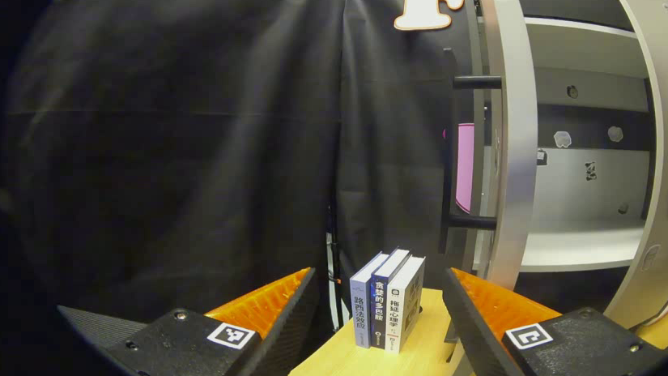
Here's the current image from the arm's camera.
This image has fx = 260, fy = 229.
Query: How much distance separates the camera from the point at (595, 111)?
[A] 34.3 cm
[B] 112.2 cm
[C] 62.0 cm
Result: [A]
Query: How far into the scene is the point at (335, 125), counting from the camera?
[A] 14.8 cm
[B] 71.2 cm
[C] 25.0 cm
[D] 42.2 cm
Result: [B]
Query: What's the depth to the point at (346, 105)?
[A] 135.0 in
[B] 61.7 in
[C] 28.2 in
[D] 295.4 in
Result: [C]
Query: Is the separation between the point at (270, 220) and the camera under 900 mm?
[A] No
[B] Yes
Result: [B]
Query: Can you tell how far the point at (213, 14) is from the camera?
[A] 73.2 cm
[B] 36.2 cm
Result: [B]
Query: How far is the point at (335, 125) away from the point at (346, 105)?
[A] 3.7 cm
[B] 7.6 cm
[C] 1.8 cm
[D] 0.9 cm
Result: [B]
